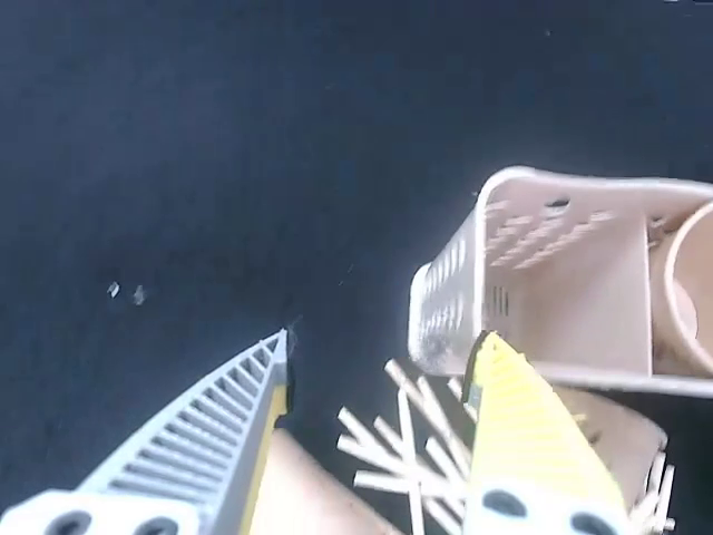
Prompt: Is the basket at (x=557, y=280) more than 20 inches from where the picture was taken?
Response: no

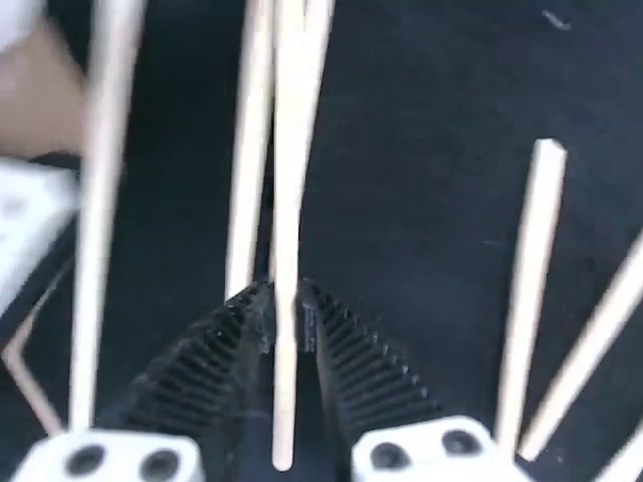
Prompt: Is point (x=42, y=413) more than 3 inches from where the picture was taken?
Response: yes

